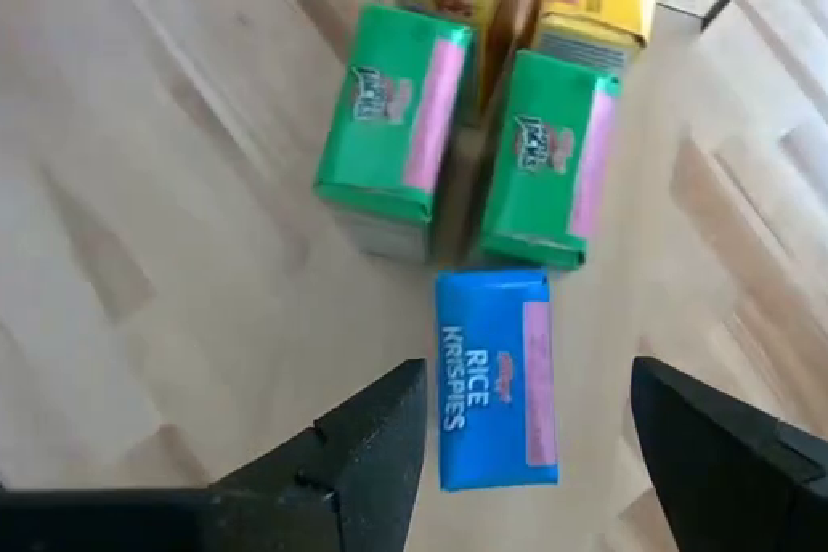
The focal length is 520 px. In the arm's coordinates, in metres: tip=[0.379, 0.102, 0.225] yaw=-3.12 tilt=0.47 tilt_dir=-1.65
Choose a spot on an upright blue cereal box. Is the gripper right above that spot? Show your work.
Upright blue cereal box: at (496, 381)
Spot straight below the gripper: (511, 366)
Offset right in the picture ≈ -0.004 m
Offset up in the picture ≈ -0.004 m
Picture right, in the arm's axes = (cos(yaw), sin(yaw)) = (cos(-3.12), sin(-3.12)) = (-1.000, -0.022)
Picture up, in the arm's axes = (-sin(yaw), cos(yaw)) = (0.022, -1.000)
Move = offset right × picture right + offset up × picture up = -0.004 × (-1.000, -0.022) + (-0.004) × (0.022, -1.000) = (0.004, 0.004) m
New position = tip + move = (0.379, 0.102) + (0.004, 0.004) = (0.383, 0.106) m
Length of the move = √(0.004² + 0.004²) = 0.006 m
Lined up (within 0.02 m)? 0.006 < 0.02, so yes
